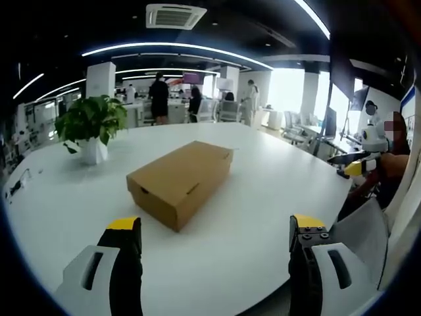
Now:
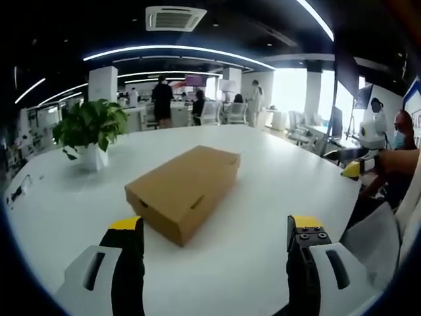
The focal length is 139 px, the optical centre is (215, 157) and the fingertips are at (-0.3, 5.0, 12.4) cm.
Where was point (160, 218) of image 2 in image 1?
[158, 204]
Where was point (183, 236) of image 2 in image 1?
[179, 221]
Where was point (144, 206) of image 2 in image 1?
[144, 192]
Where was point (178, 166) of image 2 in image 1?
[176, 158]
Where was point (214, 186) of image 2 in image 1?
[208, 177]
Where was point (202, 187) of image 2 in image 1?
[198, 177]
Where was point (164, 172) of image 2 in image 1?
[163, 163]
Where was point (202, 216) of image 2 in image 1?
[197, 203]
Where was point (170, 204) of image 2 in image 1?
[168, 190]
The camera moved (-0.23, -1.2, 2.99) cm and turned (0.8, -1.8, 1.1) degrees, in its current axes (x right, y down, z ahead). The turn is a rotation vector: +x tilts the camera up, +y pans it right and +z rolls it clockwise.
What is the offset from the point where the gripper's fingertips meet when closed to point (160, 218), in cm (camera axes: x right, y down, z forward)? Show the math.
In image 1: (158, 204)
Lens distortion: too large to triangulate
Estimated depth ≈ 21.0 cm
Right of the camera ≈ -9.6 cm
Down from the camera ≈ 10.7 cm
From the fingertips = (right, down, depth) − fingertips = (-9.6, 10.7, 21.0) − (-0.3, 5.0, 12.4) = (-9.3, 5.7, 8.6) cm
Between the fingers? no
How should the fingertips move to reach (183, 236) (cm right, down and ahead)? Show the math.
In image 1: (179, 221)
Lens distortion: too large to triangulate
Estimated depth ≈ 21.8 cm
Right of the camera ≈ -5.8 cm
Down from the camera ≈ 14.4 cm
From the fingertips = (right, down, depth) − fingertips = (-5.8, 14.4, 21.8) − (-0.3, 5.0, 12.4) = (-5.5, 9.4, 9.4) cm
Between the fingers? no
